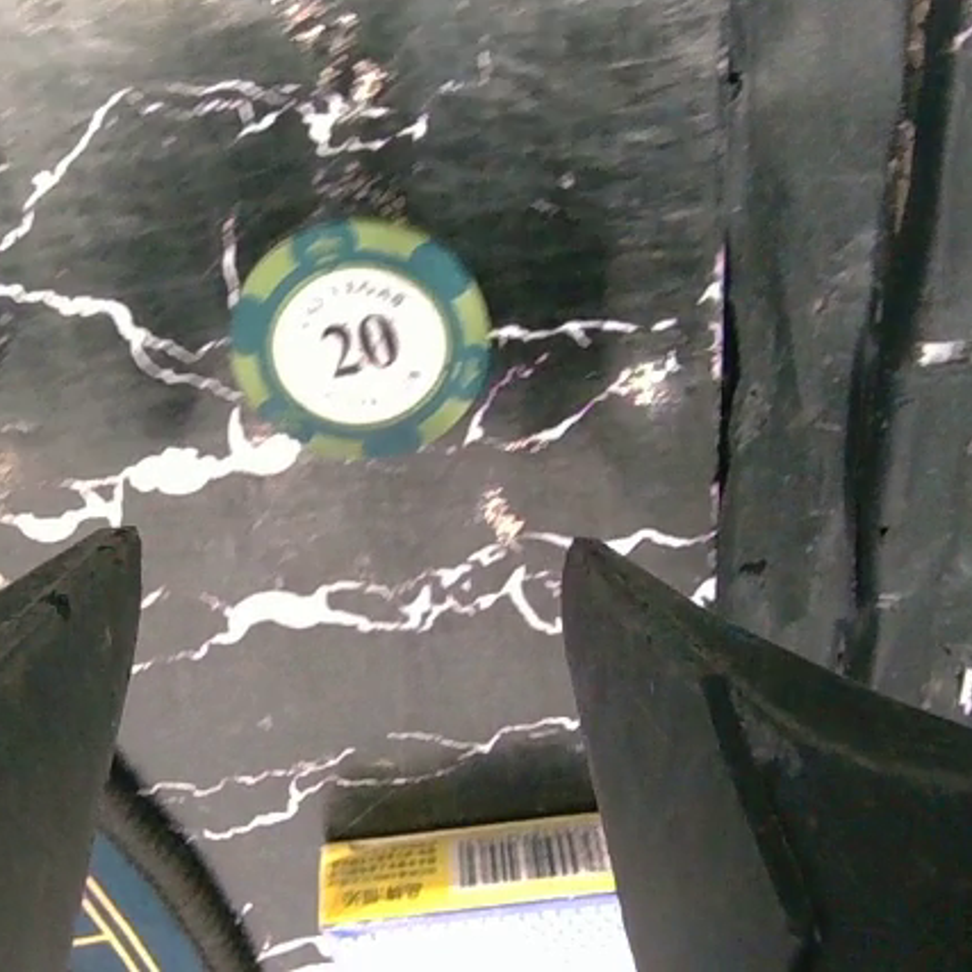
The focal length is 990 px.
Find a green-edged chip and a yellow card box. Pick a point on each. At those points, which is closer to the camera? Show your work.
Green-edged chip: pixel (363, 310), depth ≈ 14.3 cm
Yellow card box: pixel (538, 859), depth ≈ 19.8 cm
Comparison: 14.3 < 19.8
Answer: green-edged chip
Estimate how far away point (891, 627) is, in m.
0.187
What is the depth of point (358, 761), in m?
0.202
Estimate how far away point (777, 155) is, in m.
0.146
